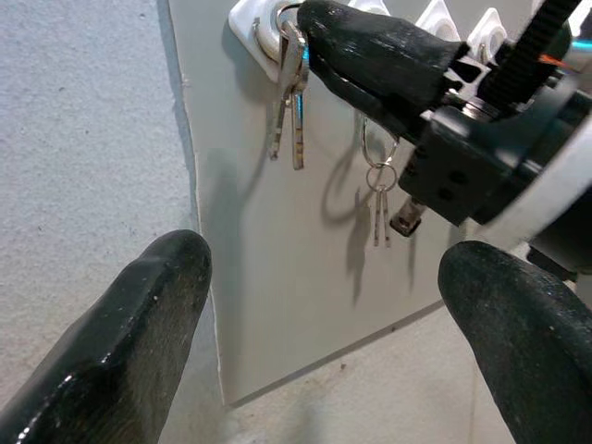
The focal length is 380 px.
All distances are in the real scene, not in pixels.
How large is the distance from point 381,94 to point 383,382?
26.5cm

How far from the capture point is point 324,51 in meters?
0.125

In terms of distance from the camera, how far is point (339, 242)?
0.810 feet

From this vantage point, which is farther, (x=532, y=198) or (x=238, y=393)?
(x=238, y=393)

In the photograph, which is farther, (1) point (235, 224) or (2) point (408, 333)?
(2) point (408, 333)

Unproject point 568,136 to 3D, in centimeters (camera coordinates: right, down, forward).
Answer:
(7.2, -2.3, 10.0)

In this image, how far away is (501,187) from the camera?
10.8 cm

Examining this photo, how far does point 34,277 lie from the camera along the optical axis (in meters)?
0.159

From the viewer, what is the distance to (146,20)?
0.159 m

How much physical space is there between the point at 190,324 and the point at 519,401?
0.069m

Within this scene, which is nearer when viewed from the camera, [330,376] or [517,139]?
[517,139]

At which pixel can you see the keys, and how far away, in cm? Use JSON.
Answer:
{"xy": [288, 93], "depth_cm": 15.1}

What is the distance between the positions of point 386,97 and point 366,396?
0.260m

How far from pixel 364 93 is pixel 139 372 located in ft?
0.340

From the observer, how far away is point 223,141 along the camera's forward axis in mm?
187

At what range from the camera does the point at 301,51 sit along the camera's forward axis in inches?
4.93

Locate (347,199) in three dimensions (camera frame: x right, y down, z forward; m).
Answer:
(0.031, -0.015, 0.242)

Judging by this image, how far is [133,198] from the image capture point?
174mm
